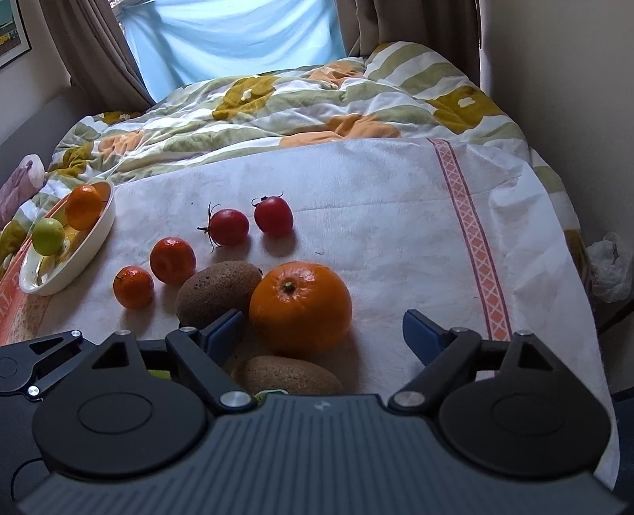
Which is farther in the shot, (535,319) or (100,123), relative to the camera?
(100,123)

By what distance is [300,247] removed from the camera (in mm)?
230

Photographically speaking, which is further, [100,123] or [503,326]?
[100,123]

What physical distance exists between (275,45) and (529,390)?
62.42 inches

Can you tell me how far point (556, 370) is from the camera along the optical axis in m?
0.058

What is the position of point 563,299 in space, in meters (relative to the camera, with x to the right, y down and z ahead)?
(0.129, 0.030, 0.116)

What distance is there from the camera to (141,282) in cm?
20.6

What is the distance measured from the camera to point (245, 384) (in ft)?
0.424

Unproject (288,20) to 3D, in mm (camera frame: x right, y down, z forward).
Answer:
(-158, -1084, 1130)

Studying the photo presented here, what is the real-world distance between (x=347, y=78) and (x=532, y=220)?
0.967m

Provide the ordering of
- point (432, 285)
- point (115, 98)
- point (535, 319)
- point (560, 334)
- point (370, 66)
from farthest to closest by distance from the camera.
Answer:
point (115, 98)
point (370, 66)
point (432, 285)
point (535, 319)
point (560, 334)

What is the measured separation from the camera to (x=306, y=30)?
1.167 meters

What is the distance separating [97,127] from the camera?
1.073 metres

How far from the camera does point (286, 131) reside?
2.449 ft

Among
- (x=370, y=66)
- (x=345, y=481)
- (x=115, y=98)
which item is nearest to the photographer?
(x=345, y=481)

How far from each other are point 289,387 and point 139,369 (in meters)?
0.075

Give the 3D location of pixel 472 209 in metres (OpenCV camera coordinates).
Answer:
(0.125, -0.028, 0.220)

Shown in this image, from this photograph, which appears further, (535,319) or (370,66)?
(370,66)

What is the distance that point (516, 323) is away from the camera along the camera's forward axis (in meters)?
0.153

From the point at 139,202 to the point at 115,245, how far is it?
7.3 centimetres

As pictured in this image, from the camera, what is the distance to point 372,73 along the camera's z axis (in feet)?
3.100

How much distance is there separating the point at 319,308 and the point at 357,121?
26.02 inches

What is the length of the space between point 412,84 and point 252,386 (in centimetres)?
96.2
